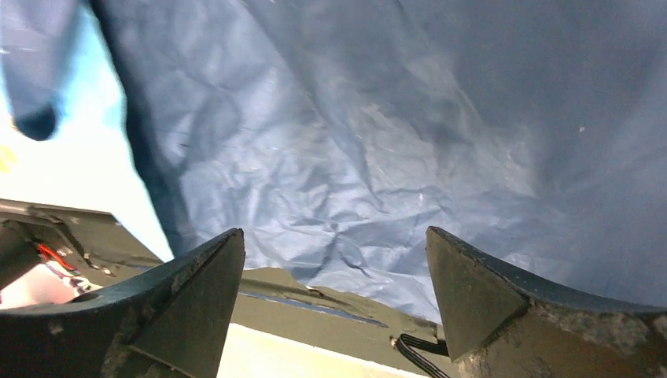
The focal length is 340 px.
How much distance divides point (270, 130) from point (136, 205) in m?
0.115

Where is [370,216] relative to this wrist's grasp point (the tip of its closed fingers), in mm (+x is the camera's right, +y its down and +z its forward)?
(21, -4, 49)

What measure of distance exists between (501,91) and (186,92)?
0.167m

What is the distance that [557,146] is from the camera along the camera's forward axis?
13.8cm

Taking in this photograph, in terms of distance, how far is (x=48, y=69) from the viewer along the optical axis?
0.185 m

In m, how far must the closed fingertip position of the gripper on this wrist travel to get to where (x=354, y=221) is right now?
0.056

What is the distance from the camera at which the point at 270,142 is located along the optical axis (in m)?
0.194

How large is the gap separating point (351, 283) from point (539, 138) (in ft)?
0.456

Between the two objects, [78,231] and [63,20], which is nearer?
[63,20]

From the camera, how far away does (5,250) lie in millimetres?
395

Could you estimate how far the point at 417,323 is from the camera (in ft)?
0.772

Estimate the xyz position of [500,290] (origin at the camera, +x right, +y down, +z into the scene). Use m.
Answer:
(0.040, 0.024, 0.083)

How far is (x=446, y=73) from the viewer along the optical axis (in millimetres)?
139

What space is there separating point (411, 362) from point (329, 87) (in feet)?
0.693

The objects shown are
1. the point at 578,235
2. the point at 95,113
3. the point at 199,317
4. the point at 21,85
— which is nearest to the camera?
the point at 199,317

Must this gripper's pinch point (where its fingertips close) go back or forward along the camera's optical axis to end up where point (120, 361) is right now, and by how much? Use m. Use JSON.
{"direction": "back", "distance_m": 0.084}

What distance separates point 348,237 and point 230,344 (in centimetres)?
27.2

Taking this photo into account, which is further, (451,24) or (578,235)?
(578,235)

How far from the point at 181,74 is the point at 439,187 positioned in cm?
15.5

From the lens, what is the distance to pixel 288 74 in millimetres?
166

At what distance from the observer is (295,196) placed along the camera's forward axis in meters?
0.208

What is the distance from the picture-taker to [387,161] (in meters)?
0.173

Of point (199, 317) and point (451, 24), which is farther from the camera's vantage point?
point (451, 24)

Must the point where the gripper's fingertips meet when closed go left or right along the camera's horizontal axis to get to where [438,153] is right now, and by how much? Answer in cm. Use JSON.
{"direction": "right", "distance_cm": 4.9}

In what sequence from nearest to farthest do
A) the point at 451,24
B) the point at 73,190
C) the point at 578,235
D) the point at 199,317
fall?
the point at 199,317 → the point at 451,24 → the point at 578,235 → the point at 73,190

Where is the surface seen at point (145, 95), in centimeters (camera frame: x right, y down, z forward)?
(-12.0, -6.1, 21.2)

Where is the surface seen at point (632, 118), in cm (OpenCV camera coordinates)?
(10.8, -2.7, 12.3)
